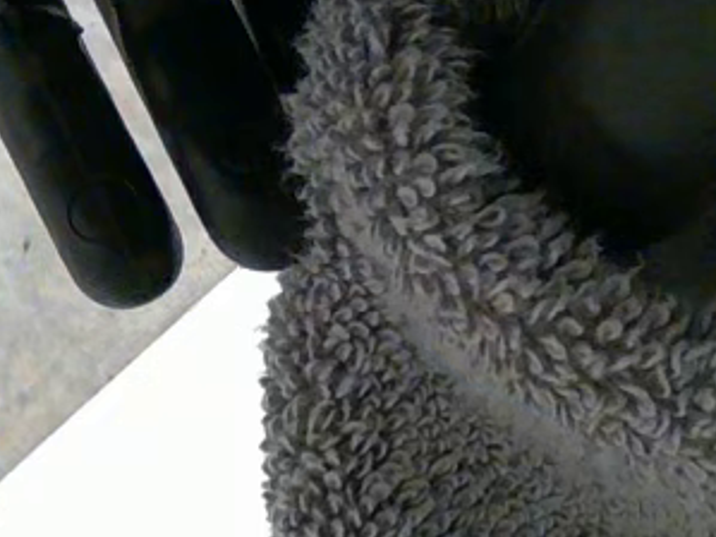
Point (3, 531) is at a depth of 545 millimeters.
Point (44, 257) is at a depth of 584 millimeters.
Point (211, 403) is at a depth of 517 millimeters.
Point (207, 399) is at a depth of 523 millimeters.
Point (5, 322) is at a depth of 583 millimeters.
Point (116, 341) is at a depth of 612 millimeters.
